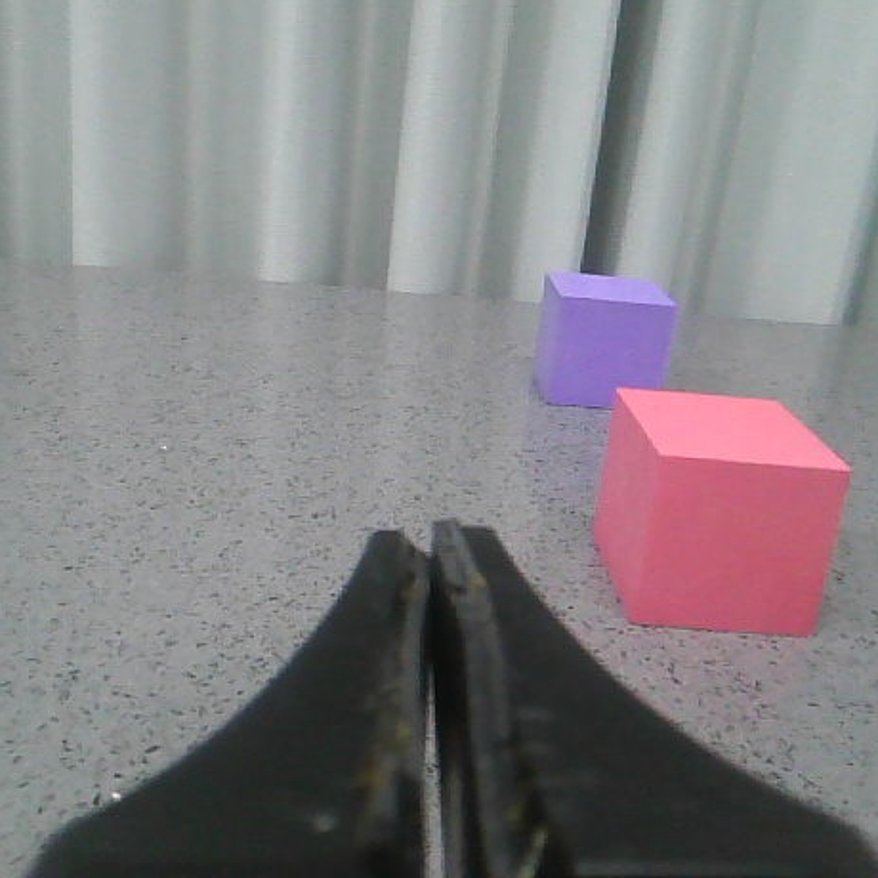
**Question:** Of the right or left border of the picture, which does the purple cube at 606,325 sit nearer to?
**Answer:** Right

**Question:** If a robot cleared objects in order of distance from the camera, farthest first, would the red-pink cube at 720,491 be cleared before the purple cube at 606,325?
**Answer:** No

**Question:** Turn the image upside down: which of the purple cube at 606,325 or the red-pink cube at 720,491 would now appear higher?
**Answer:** The red-pink cube

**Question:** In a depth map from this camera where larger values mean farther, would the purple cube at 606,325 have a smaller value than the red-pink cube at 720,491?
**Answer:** No

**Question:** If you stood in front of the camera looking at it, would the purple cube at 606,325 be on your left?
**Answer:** Yes

